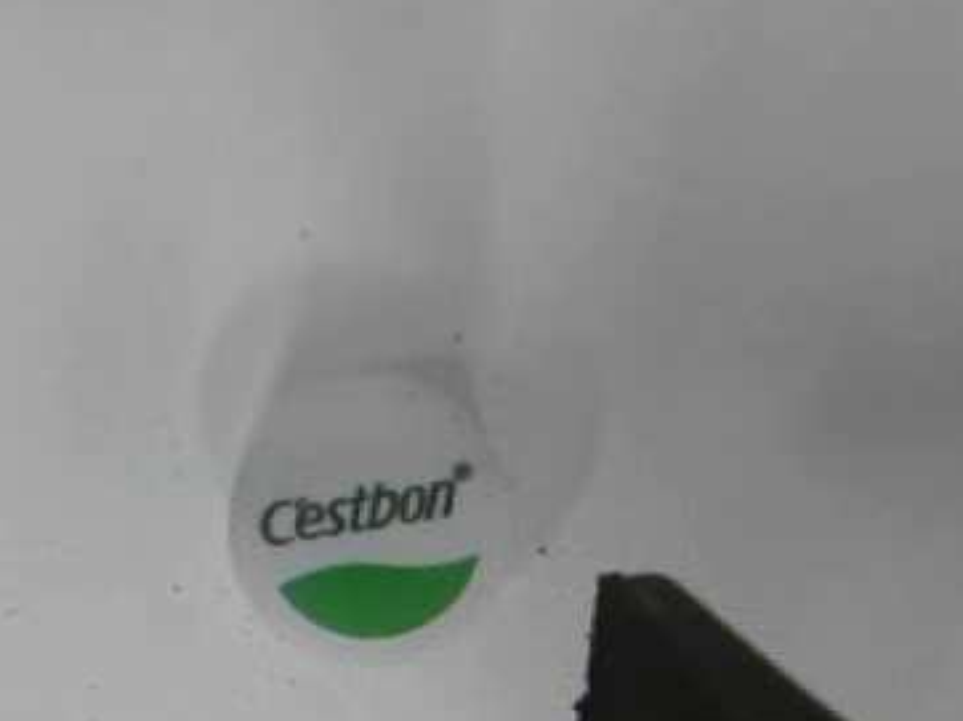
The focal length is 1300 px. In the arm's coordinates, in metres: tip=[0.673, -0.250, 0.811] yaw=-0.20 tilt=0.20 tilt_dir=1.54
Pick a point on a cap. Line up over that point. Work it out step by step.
Cap: pixel (365, 498)
Going straight down, the gripper lands at: (290, 638)
Error right in the image ≈ 0.007 m
Error up in the image ≈ 0.015 m
Image right, in the arm's axes = (cos(yaw), sin(yaw)) = (cos(-0.20), sin(-0.20)) = (0.980, -0.199)
Image up, in the arm's axes = (-sin(yaw), cos(yaw)) = (0.199, 0.980)
Move = error right × image right + error up × image up = 0.007 × (0.980, -0.199) + 0.015 × (0.199, 0.980) = (0.010, 0.013) m
Goal = tip + move = (0.673, -0.250) + (0.010, 0.013) = (0.683, -0.237) m
Distance to move = √(0.010² + 0.013²) = 0.016 m
Lined up before the move (within 0.02 m)? 0.016 < 0.02, so yes
